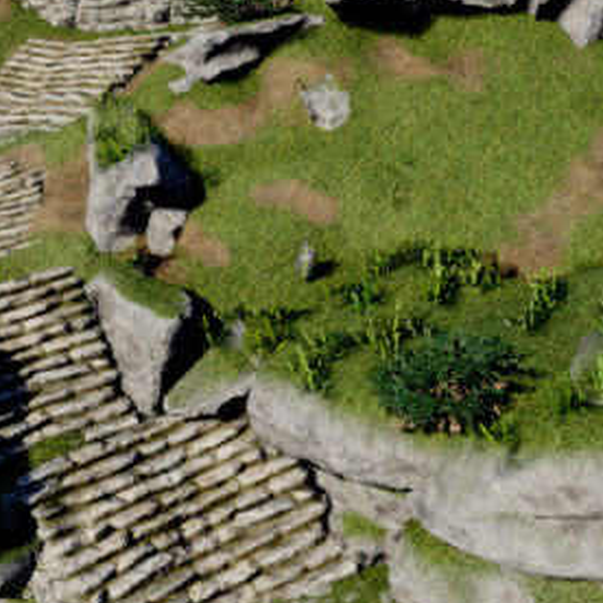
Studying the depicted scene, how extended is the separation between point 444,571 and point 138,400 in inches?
245

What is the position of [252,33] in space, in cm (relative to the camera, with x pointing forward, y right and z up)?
(1623, -100, 593)

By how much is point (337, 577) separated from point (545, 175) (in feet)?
30.1

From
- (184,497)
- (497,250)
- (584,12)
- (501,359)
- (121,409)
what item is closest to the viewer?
(501,359)

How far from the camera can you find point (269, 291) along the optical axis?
13669 millimetres

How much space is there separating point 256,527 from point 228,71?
10.4m

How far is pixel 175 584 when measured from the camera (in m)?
10.3

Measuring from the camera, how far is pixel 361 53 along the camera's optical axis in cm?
1659

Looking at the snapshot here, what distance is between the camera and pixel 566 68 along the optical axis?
52.7ft

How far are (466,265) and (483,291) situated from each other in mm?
994

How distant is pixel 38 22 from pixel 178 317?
46.0 feet

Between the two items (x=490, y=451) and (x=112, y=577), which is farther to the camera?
(x=112, y=577)

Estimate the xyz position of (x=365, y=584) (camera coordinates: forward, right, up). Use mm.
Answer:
(10149, 991, -4238)

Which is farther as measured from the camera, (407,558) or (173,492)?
(173,492)

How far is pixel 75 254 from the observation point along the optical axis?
14590 mm

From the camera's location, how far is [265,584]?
10.3 m

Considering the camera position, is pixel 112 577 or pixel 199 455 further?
pixel 199 455

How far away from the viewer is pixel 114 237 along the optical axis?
14.6 metres

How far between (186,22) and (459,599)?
19.1 meters

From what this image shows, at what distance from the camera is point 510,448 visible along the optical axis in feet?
26.6

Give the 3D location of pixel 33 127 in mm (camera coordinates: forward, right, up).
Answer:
(17934, -6318, 4106)

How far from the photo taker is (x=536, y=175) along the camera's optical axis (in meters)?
14.4

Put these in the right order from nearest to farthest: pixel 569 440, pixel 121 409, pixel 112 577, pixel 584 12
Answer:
1. pixel 569 440
2. pixel 112 577
3. pixel 121 409
4. pixel 584 12
